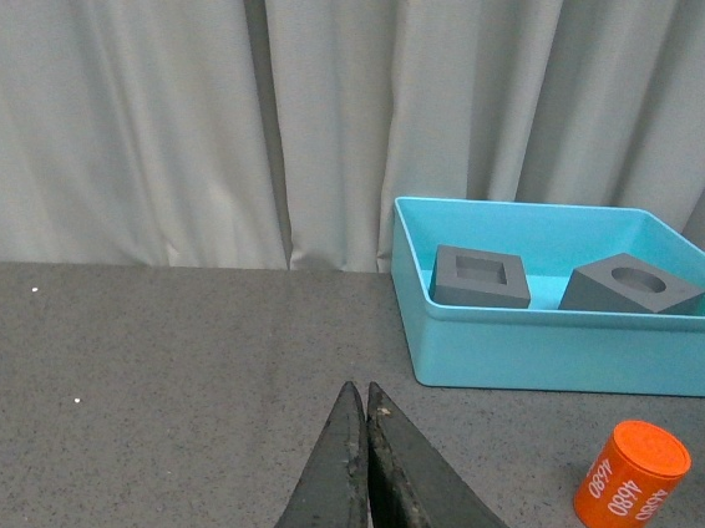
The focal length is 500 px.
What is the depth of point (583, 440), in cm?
44.4
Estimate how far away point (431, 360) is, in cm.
46.6
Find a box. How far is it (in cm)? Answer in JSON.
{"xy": [603, 366], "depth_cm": 46.6}
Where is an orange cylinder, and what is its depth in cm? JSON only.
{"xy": [643, 461], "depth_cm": 33.0}
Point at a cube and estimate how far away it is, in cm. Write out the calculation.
Location: (471, 277)
Edge pixels: (432, 273), (525, 283)
Apparent size = sqrt((525 - 432)^2 + (283 - 273)^2) = 94 px
Actual size: about 9.2 cm
Distance from the camera = focal length * actual size / apparent size = 500 * 9.2 / 94 = 48.9 cm
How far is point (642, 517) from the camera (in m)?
0.35
